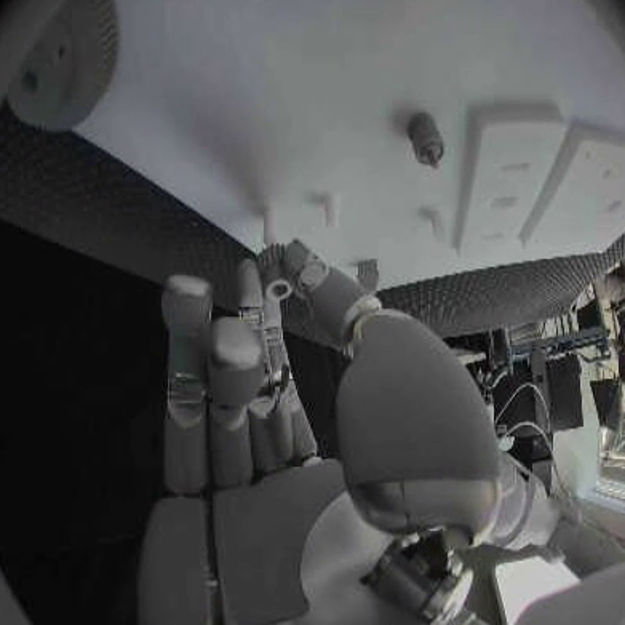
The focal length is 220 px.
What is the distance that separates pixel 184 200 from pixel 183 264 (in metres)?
0.084

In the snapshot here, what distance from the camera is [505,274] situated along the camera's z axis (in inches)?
7.97

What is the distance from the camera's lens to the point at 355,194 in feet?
0.402

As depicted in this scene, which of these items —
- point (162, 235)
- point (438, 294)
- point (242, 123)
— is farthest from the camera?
point (438, 294)

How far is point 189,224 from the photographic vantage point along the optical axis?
14.0 centimetres

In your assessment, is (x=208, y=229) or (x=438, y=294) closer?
(x=208, y=229)

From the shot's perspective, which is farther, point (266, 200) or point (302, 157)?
point (266, 200)

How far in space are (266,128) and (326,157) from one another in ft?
0.107

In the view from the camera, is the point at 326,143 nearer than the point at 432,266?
Yes

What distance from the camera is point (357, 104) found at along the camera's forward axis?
2.97 inches

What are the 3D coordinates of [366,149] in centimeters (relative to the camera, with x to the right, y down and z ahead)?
(2.6, -6.6, 9.5)

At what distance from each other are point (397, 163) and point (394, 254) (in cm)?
9.0

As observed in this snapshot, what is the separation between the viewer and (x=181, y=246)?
0.162 m

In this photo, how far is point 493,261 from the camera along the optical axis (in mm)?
177

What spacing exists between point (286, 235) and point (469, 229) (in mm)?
140

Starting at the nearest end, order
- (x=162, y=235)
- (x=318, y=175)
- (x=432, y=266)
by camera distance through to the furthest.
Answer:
(x=318, y=175)
(x=162, y=235)
(x=432, y=266)

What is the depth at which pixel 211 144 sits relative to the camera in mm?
88

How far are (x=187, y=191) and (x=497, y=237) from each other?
0.762ft

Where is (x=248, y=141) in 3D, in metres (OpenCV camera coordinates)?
(-0.031, -0.066, 0.090)

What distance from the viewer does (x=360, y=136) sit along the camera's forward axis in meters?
0.089

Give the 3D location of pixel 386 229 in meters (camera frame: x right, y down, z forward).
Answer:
(0.054, -0.051, 0.152)

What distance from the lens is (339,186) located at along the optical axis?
0.118 metres

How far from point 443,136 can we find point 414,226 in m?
0.068
